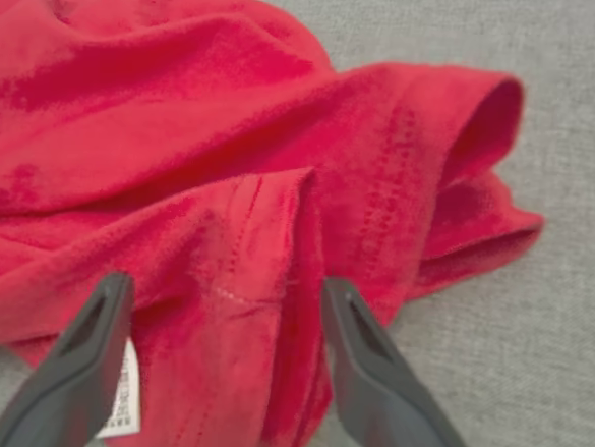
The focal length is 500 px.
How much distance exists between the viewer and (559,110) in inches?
6.99

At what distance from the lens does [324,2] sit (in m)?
0.245

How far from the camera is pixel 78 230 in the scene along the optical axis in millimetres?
158

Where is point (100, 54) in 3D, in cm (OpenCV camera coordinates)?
(-7.5, -6.5, 18.6)

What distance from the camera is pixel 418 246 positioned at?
0.389 ft

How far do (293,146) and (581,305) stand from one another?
87mm

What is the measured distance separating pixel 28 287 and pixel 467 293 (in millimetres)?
126

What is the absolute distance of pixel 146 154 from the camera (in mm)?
159

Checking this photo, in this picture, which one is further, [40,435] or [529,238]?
[529,238]

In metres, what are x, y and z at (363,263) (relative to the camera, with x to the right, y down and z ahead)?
(0.016, 0.010, 0.123)

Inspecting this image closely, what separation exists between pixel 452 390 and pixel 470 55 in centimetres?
13.0

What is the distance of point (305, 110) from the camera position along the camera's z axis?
0.135 m

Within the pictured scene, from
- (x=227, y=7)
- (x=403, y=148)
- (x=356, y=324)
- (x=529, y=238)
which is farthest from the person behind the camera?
(x=227, y=7)

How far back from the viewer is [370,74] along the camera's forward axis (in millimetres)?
127

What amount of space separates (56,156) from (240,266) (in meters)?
0.099

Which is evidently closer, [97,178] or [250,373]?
[250,373]

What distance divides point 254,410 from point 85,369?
0.043 m

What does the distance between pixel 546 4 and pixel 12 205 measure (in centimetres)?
22.0

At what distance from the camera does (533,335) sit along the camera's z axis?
5.35 inches

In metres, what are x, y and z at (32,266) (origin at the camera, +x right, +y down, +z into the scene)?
(-0.077, 0.012, 0.136)

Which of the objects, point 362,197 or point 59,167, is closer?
point 362,197

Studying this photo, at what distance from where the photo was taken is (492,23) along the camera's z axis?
0.213 m

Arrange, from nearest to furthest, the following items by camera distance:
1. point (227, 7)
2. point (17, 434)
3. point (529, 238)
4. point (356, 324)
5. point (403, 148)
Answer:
point (17, 434)
point (356, 324)
point (403, 148)
point (529, 238)
point (227, 7)
